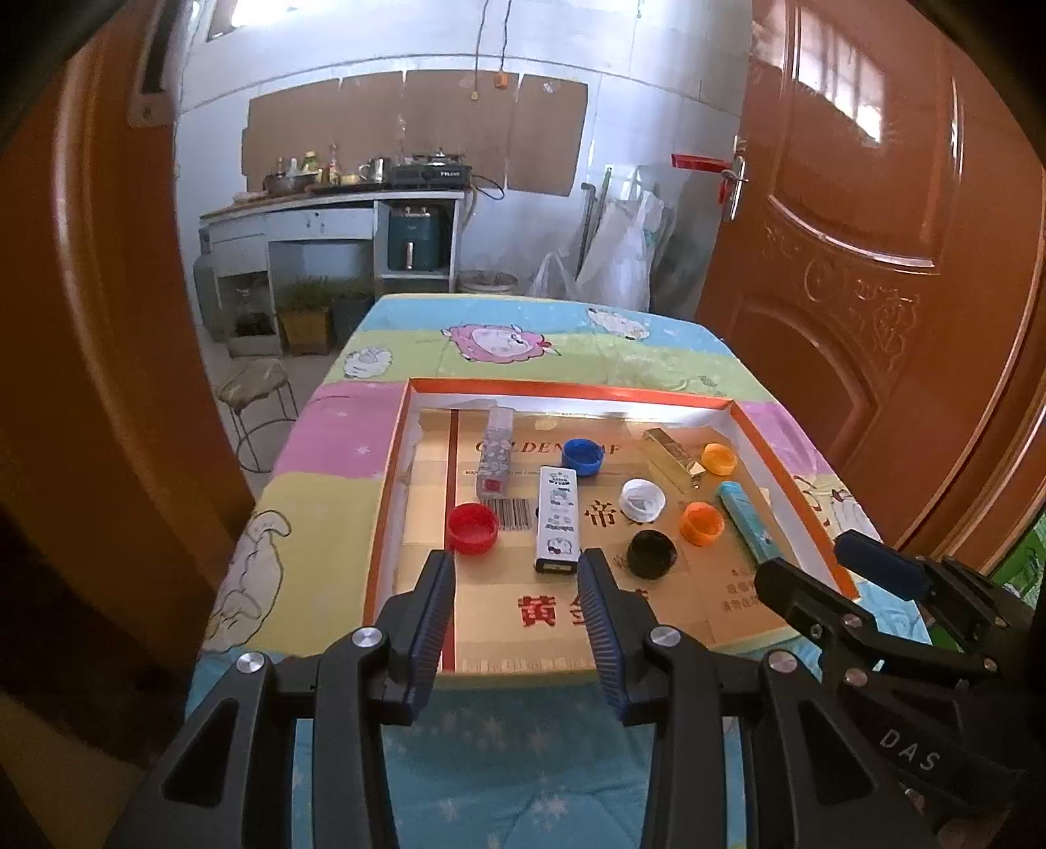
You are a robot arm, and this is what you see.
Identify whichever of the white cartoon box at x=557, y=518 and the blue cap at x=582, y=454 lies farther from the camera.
blue cap
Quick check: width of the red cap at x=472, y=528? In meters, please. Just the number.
0.031
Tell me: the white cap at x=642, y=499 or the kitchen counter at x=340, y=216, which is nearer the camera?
white cap
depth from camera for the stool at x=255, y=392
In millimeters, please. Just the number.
968
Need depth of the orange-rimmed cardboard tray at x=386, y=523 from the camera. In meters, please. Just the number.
0.215
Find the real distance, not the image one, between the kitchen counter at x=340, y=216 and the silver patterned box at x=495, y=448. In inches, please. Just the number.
59.7
